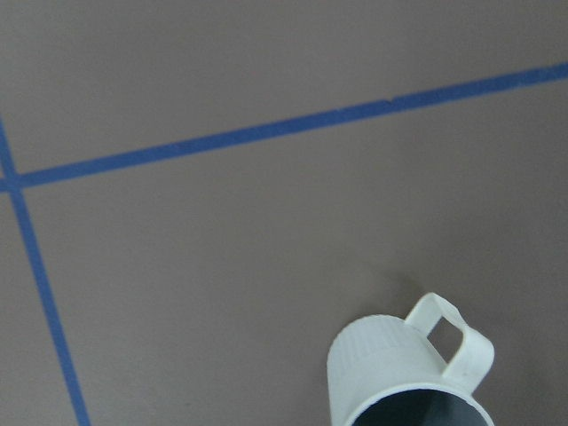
What's the distance from my viewpoint to the surface at (417, 94)?
Answer:
0.263 m
Give the depth of the surface at (408, 83) relative to the camera.
Answer:
0.262 m
Give me the range from the camera to the surface at (107, 73).
Answer:
0.268 m
What's the distance to the surface at (69, 258) from the camera position?
Answer:
0.289 m
How far is the surface at (41, 148) from where the picture was taken?
Answer:
0.277 m
Can you measure the surface at (417, 94) to the surface at (408, 83)?
Answer:
0.009 m
So how far away from us is the surface at (83, 403) in this picture?
Answer:
0.307 m
